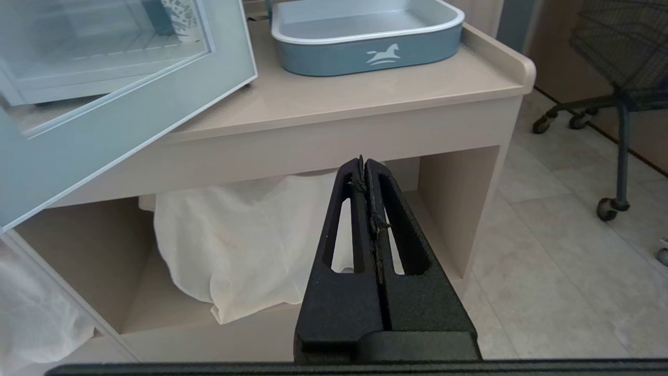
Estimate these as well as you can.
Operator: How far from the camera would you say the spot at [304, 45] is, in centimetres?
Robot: 54.0cm.
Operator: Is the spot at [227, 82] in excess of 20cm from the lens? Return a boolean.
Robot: True
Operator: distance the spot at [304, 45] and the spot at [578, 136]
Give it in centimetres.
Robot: 184.2cm.
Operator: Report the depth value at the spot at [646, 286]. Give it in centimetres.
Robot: 118.8cm.
